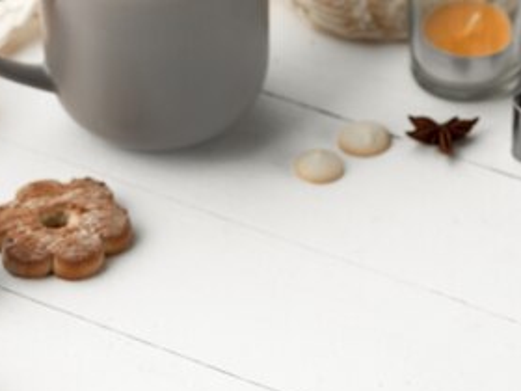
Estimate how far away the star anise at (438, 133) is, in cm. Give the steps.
Edges: (407, 118), (478, 121)
Real size ≈ 3.0 cm
Size in the image = sqrt((478 - 407)^2 + (121 - 118)^2) = 71 px
Focal length ≈ 2640 px
Distance from the camera = focal length * real size / size in the image = 2640 * 3.0 / 71 = 111.5 cm
